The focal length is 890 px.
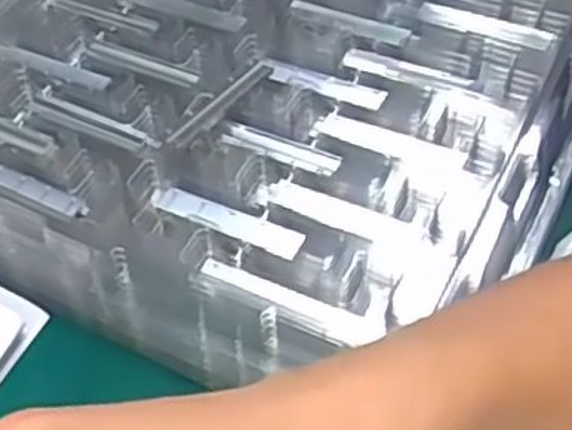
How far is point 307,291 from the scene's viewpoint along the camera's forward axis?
443 mm

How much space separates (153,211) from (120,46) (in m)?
0.145

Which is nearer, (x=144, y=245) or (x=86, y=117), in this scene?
(x=144, y=245)

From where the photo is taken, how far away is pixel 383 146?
492 millimetres

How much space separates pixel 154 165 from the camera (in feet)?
1.606

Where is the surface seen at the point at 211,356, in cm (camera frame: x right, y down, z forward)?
(-3.7, 6.8, 43.0)

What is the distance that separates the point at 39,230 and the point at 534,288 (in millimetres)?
253

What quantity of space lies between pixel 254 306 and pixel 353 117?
5.75 inches

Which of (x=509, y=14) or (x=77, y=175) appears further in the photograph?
(x=509, y=14)

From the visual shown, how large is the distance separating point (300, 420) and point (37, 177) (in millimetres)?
308

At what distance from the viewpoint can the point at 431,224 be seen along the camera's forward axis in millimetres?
455

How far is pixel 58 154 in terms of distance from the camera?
0.506 metres

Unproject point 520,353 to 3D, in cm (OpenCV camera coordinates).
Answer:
(7.5, 4.4, 29.6)

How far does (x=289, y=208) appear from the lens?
0.471 meters

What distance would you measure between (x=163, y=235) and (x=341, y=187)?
9.8cm

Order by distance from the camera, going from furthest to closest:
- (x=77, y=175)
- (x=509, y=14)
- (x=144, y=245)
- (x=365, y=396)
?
(x=509, y=14) > (x=77, y=175) > (x=144, y=245) > (x=365, y=396)

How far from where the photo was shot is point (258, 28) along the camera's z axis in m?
0.559

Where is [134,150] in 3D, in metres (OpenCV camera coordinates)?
(-0.088, -0.037, 0.505)

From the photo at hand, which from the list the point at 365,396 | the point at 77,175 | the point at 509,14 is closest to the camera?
the point at 365,396

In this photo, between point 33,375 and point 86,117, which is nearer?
point 33,375

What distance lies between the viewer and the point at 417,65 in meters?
0.532

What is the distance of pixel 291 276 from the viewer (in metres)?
0.448

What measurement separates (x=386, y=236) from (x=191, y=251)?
10.0 cm
